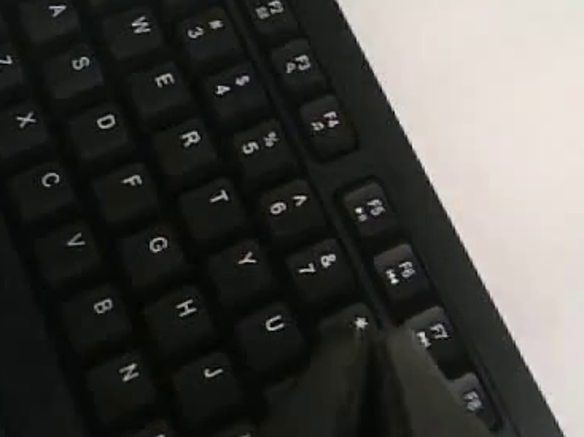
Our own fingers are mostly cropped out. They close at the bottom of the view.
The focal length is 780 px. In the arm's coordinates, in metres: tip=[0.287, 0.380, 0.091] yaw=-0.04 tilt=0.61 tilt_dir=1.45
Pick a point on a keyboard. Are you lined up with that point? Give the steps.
Keyboard: pixel (136, 170)
Spot straight below the gripper: (337, 418)
Offset right in the image ~ -0.057 m
Offset up in the image ~ 0.063 m
Image right, in the arm's axes = (cos(yaw), sin(yaw)) = (cos(-0.04), sin(-0.04)) = (0.999, -0.040)
Image up, in the arm's axes = (-sin(yaw), cos(yaw)) = (0.040, 0.999)
Move = offset right * image right + offset up * image up = -0.057 * (0.999, -0.040) + 0.063 * (0.040, 0.999) = (-0.054, 0.065) m
New position = tip + move = (0.287, 0.380) + (-0.054, 0.065) = (0.233, 0.445) m
Distance to move = sqrt((-0.054)**2 + 0.065**2) = 0.085 m
Lined up (within 0.02 m)? 0.085 >= 0.02, so no
